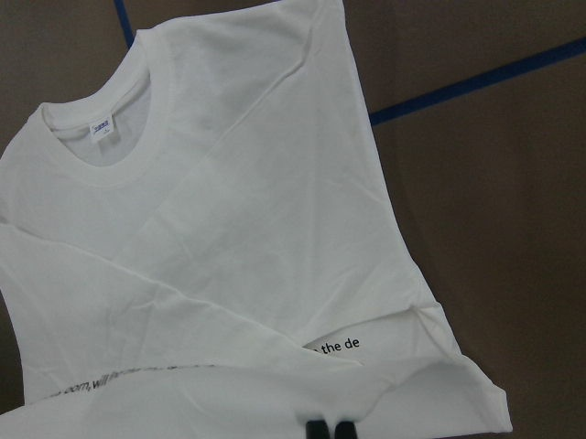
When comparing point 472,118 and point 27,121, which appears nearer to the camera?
point 472,118

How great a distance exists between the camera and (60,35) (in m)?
0.44

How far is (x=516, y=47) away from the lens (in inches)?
11.77

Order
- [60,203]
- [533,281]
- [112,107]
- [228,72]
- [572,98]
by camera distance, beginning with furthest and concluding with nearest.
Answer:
1. [60,203]
2. [112,107]
3. [228,72]
4. [533,281]
5. [572,98]

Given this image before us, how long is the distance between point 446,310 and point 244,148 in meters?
0.22

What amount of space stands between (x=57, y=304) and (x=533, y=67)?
1.717ft

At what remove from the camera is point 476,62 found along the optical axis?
0.31m

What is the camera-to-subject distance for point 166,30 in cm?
39.4

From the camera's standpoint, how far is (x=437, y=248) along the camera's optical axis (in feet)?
1.10

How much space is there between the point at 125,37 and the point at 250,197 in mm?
206

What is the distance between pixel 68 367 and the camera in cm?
49.5

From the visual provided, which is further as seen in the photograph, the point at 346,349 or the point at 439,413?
the point at 346,349

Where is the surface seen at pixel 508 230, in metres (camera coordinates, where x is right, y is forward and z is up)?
(0.160, 0.315, -0.010)

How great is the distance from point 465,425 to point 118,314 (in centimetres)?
36.5

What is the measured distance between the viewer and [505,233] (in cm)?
31.6

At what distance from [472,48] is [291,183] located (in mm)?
172

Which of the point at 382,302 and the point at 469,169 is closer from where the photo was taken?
the point at 469,169

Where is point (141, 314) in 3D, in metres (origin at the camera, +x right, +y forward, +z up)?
(-0.161, 0.445, -0.101)

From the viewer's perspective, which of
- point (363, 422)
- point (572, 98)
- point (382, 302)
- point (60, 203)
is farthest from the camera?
point (60, 203)

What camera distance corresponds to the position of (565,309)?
30.8 centimetres

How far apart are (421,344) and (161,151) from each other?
0.29m

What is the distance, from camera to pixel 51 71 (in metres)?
0.45

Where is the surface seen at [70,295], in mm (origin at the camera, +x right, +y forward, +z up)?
(-252, 479, -88)
